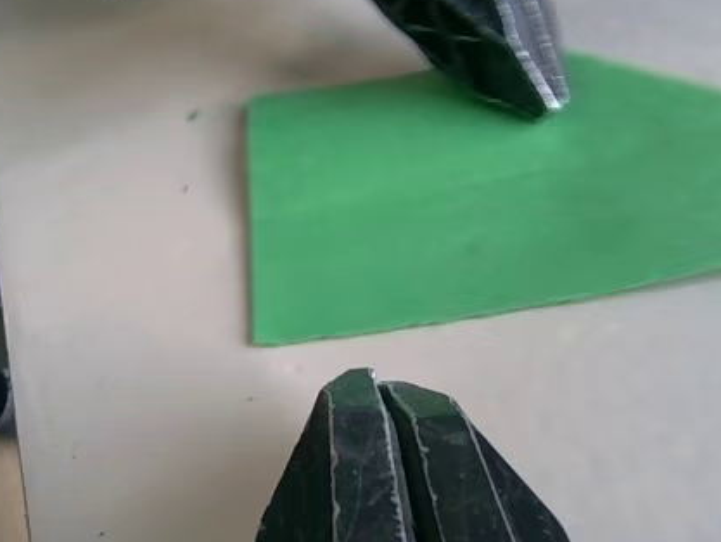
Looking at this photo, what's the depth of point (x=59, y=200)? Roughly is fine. Approximately 16 centimeters.
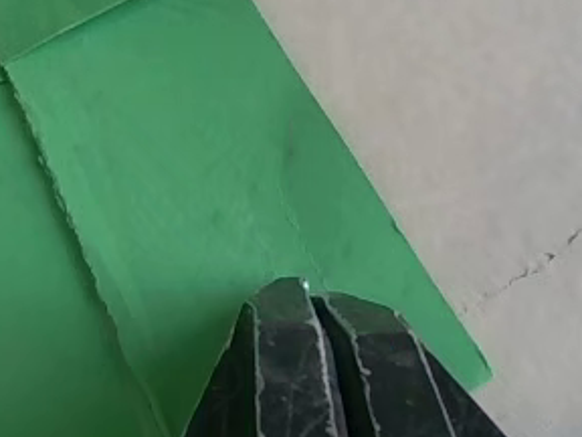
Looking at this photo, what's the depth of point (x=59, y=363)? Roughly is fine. Approximately 10 centimeters.
